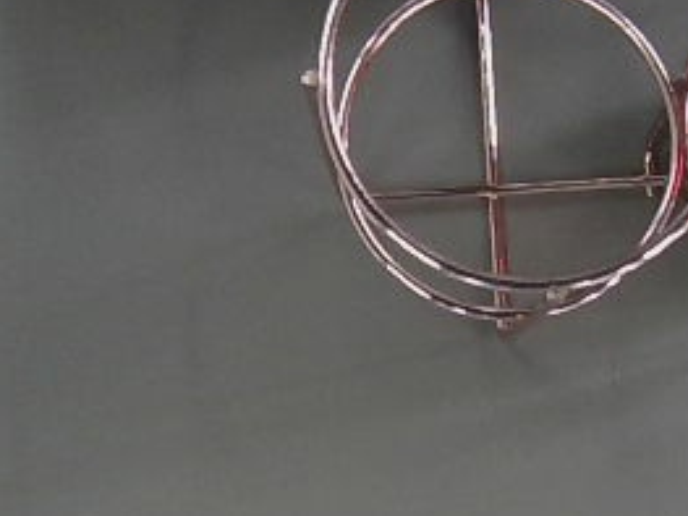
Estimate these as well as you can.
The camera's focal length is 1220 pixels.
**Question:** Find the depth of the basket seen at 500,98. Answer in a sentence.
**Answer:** I'd estimate 36.5 cm.

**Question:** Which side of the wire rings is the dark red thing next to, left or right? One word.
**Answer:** Right

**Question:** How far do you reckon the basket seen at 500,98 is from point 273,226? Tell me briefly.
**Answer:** Roughly 7.7 cm in a straight line.

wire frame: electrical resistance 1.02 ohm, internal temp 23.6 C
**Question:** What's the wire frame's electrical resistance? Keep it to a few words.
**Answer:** 1.02 ohm

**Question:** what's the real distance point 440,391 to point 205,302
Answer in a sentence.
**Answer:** The distance is about 7.4 cm.

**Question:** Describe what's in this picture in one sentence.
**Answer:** A shiny metal wire frame with round loops and straight rods is on a plain grey surface, partly cut off by the edge of the photo.

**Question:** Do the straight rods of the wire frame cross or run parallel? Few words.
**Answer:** They cross

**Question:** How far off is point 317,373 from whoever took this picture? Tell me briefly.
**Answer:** 35.5 cm.

